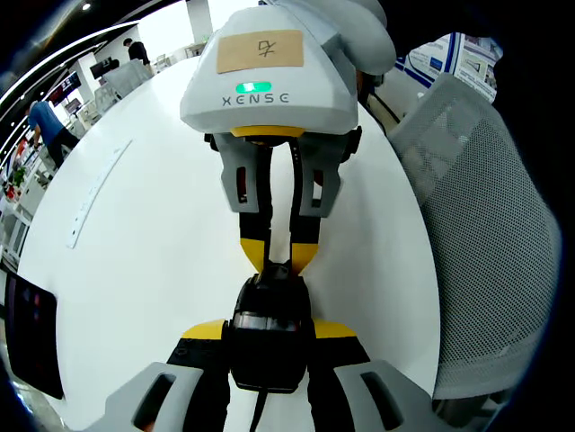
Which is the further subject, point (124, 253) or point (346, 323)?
point (124, 253)

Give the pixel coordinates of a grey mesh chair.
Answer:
(490, 226)

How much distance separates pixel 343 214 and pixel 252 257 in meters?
0.119

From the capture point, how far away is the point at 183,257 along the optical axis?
7.68 inches

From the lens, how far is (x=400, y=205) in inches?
8.56

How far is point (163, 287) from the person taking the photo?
0.585 ft

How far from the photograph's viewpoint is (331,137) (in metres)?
0.106

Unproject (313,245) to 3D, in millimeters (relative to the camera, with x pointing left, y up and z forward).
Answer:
(-28, -13, 148)

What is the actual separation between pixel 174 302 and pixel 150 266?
58 millimetres

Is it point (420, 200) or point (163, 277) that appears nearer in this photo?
point (163, 277)

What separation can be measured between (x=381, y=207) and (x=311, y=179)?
5.71 inches

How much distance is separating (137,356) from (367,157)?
0.418m

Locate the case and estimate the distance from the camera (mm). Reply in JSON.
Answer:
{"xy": [270, 336], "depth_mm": 83}

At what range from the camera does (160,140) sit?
0.321 m

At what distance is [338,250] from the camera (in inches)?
7.60

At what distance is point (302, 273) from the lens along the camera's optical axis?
18.4 cm

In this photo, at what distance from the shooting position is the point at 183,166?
0.268 metres

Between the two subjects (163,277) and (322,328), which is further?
(163,277)

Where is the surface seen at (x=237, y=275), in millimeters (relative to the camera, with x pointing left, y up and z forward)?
(40, -47, 184)
